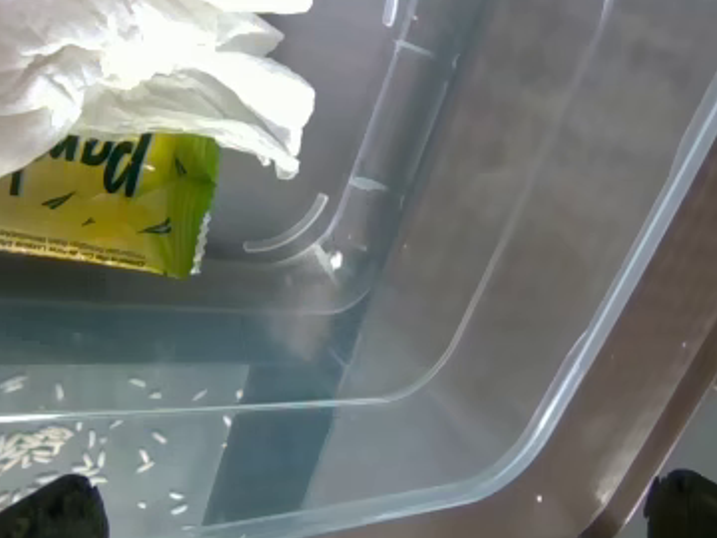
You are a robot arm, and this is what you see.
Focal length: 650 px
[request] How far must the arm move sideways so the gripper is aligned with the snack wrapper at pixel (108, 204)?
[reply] Left by 0.062 m
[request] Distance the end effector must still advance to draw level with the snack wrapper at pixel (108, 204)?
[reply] Approximately 0.073 m
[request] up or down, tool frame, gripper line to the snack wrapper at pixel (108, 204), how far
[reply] Up by 0.021 m
